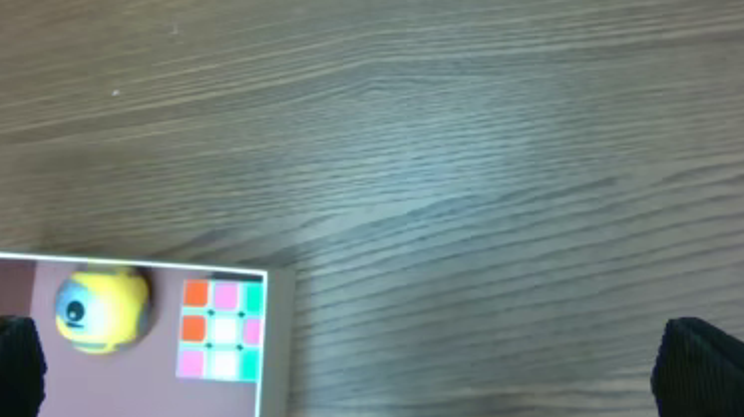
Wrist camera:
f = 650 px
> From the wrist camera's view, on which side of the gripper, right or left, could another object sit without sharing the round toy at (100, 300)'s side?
right
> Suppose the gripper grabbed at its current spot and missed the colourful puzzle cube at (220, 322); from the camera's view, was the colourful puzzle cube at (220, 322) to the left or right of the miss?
left
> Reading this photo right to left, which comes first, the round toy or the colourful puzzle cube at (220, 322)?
the colourful puzzle cube
